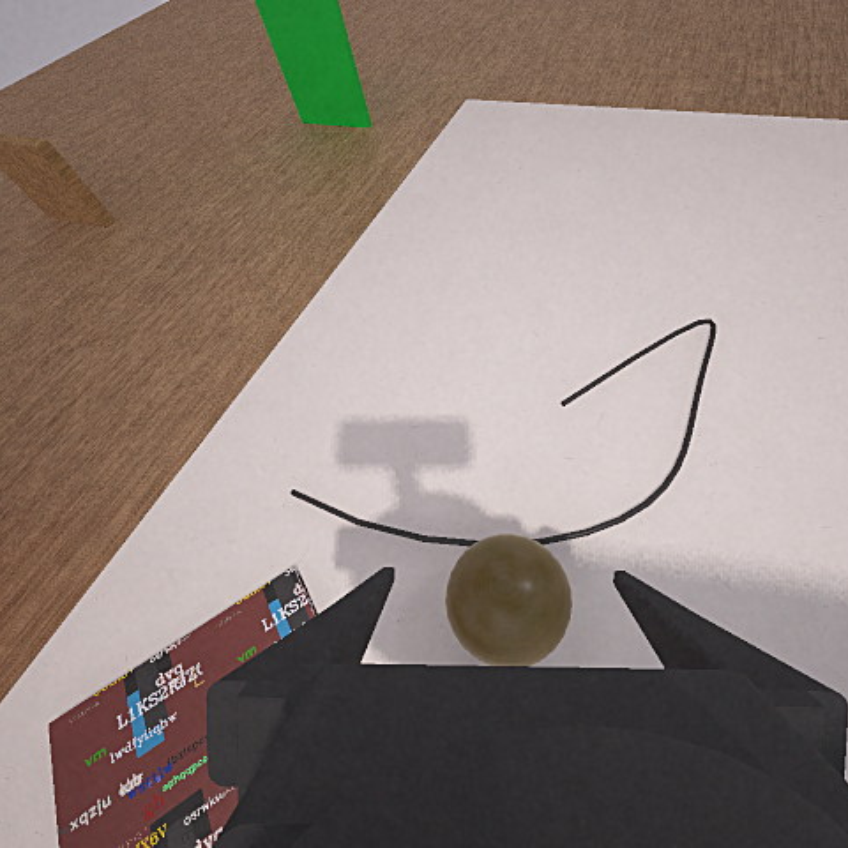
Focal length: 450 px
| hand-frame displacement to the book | Left 183 mm, down 113 mm, forward 65 mm |
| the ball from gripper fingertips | 44 mm |
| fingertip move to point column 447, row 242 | Left 43 mm, up 229 mm, forward 306 mm |
